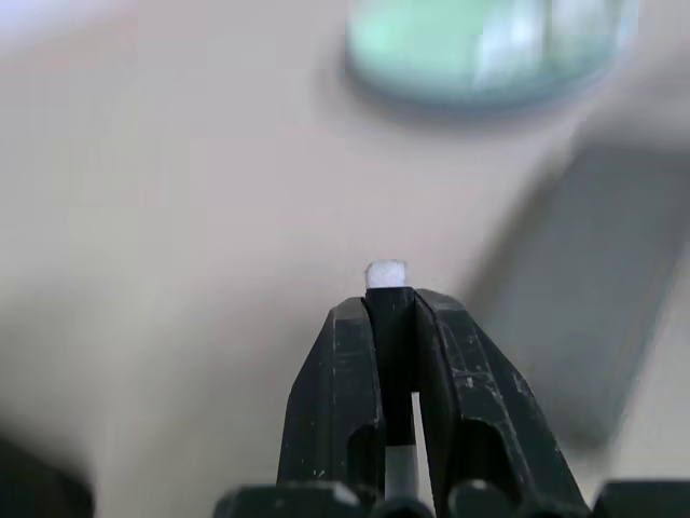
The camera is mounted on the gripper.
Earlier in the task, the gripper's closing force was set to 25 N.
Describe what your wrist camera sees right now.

A black gripper points away from the camera over a pale, blurry surface, with a small white tip showing just past the ends of its jaws. A shiny light green object is cut off by the top edge, and a blurry grey shape lies on the right. A dark shape also shows in the bottom left corner.

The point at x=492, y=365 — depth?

7.0 cm.

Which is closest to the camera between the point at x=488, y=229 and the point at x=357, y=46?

The point at x=488, y=229.

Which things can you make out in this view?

I can see a black gripper, a small white tip at its jaws, a shiny pale green object, a blurry grey shape and a dark shape in a corner, all against a pale surface.

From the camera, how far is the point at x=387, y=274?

9.7 cm.

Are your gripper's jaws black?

Yes, the gripper's jaws are black.

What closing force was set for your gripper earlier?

25 N

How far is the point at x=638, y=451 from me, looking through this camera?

14.4 cm.

